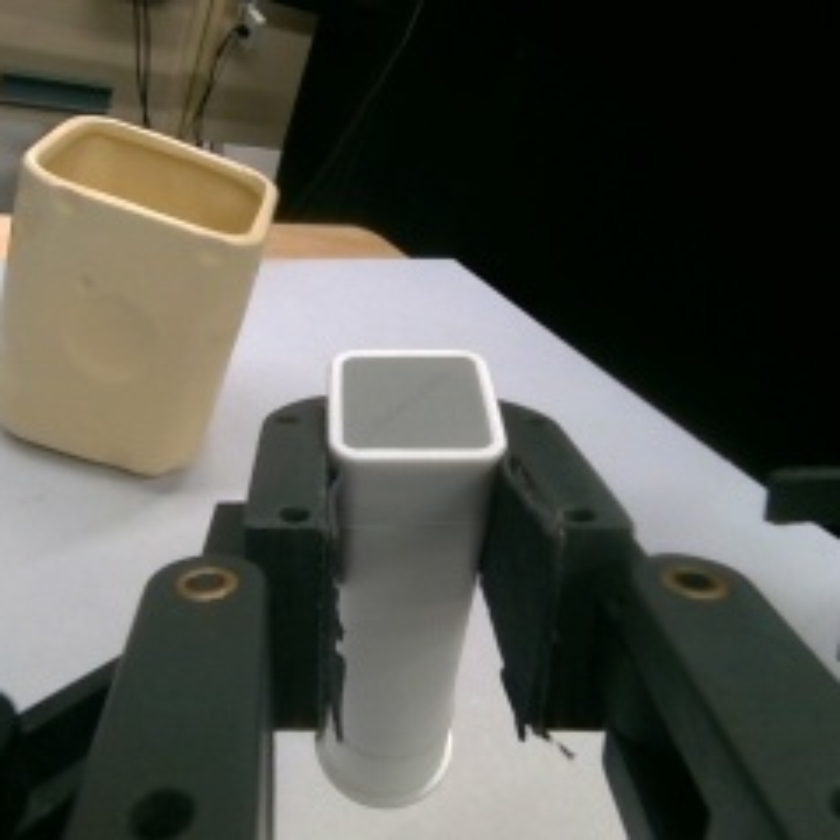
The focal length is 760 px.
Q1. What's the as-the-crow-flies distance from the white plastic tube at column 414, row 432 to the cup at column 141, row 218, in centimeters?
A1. My estimate is 16.3cm.

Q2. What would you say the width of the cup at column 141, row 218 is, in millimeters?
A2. 77mm

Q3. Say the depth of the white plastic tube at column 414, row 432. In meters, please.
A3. The white plastic tube at column 414, row 432 sits about 0.098m away.

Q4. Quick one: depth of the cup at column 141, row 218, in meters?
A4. Around 0.232m.

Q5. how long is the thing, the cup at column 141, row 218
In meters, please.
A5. Probably 0.127m.

